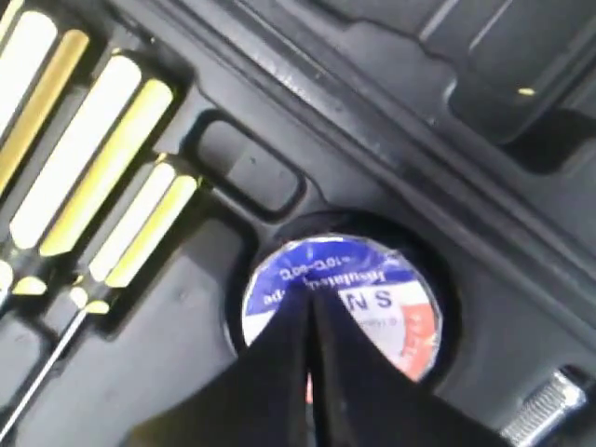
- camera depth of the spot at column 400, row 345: 11.4 cm
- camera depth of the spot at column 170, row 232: 12.8 cm
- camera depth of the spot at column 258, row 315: 12.0 cm
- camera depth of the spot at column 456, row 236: 10.9 cm
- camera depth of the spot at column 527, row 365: 11.8 cm
